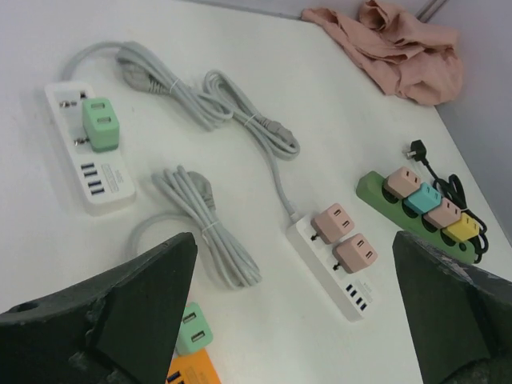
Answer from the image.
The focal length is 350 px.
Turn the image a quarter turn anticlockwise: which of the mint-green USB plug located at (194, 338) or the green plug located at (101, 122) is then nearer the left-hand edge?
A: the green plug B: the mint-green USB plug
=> A
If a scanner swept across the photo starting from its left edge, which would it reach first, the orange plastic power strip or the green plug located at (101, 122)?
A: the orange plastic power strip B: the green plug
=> B
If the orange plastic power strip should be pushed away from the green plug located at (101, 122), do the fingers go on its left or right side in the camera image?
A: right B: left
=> B
